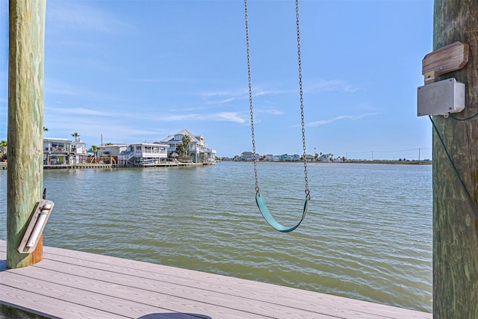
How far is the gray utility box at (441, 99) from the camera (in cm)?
104.4
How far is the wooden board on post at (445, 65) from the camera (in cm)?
105.8
